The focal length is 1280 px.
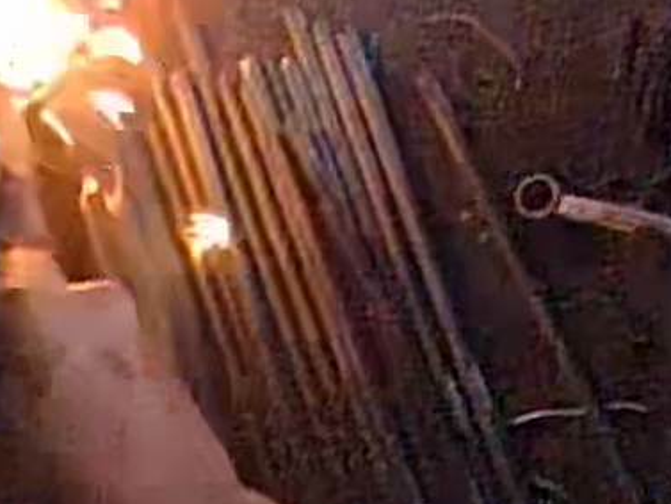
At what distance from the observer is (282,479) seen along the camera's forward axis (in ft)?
2.30

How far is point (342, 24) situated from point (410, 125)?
0.244ft

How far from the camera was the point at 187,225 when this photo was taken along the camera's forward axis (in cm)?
71.6

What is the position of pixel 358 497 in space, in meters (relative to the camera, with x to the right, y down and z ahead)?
(0.012, 0.132, 0.687)

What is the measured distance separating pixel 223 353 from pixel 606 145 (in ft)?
0.78

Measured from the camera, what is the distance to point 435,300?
70.8 centimetres

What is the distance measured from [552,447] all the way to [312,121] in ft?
0.75

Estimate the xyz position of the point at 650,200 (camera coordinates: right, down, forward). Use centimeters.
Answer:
(16.7, -2.8, 67.1)

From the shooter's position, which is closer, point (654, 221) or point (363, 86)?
point (654, 221)

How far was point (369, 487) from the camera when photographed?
2.249ft

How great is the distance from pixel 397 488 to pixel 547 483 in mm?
80

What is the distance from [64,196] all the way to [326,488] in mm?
204

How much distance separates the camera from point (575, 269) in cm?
69.3

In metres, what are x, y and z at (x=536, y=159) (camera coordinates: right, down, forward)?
(0.113, -0.052, 0.719)

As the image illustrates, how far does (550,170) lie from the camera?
0.71 meters

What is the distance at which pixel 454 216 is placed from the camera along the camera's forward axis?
0.72m

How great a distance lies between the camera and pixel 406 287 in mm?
710

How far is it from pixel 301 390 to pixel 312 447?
32mm

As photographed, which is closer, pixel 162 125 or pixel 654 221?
pixel 654 221

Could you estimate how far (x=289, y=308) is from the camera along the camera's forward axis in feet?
2.32
